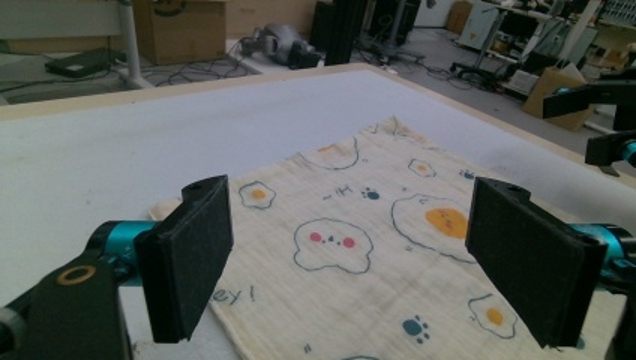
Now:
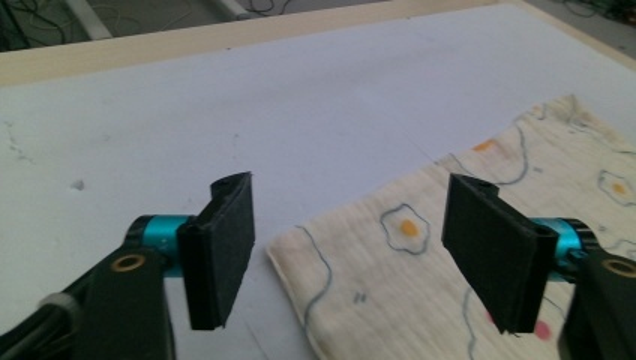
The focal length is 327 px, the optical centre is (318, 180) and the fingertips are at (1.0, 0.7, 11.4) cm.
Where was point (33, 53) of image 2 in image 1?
out of view
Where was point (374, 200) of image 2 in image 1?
[235, 180]
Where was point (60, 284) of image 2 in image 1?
out of view
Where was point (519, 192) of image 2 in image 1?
[349, 173]
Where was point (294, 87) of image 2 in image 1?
[184, 123]
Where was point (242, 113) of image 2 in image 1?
[139, 139]
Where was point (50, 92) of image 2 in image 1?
out of view
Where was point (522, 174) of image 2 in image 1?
[353, 163]
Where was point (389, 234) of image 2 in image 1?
[243, 198]
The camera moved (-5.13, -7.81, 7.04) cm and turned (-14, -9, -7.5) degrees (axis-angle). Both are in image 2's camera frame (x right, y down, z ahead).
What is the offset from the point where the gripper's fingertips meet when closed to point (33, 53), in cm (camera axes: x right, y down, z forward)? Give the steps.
Match in image 1: out of view, so can't triangulate
Depth by eye ≈ 22.1 cm
Right of the camera ≈ -19.4 cm
Down from the camera ≈ -8.7 cm
From the fingertips = (right, down, depth) - fingertips = (-19.4, -8.7, 22.1) - (1.0, 0.7, 11.4) = (-20.4, -9.4, 10.7) cm
Would the fingertips close on that exact spot? no
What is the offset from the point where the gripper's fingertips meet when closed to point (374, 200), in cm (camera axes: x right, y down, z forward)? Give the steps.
Match in image 1: (235, 180)
Lens distortion: small
Corrected for the turn = (235, 180) rotated by (14, 9, 7.5) degrees = (292, 92)
Shift in y = 92 - 200 = -108 px
Pixels from centre = 92 - 180 = -88 px
Depth = (focal length · move down - pixels from centre · move ahead) / shift = (327 · (-7.81) - (-88) · 7.04) / (-108) = (-2553.87 - (-619.52)) / (-108) = -1934.35 / (-108) = 17.9 cm
Right of the camera = (x - centre x) · depth / focal length = (374 - 318) · 17.9 / 327 = 3.1 cm
Down from the camera = (y - centre y) · depth / focal length = (200 - 180) · 17.9 / 327 = 1.1 cm
From the fingertips = (right, down, depth) - fingertips = (3.1, 1.1, 17.9) - (1.0, 0.7, 11.4) = (2.1, 0.4, 6.5) cm
Would the fingertips close on that exact spot? no
